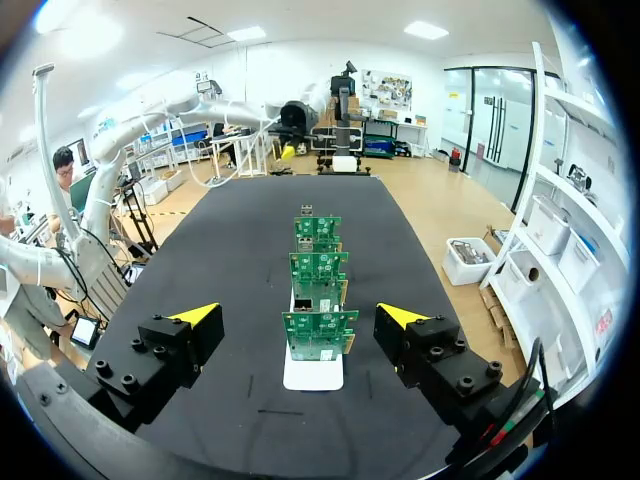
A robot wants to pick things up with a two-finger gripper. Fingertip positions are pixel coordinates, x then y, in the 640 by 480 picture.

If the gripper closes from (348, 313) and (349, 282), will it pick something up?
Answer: No

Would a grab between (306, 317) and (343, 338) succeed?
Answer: No

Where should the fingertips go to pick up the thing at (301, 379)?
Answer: [[273, 327], [366, 327]]

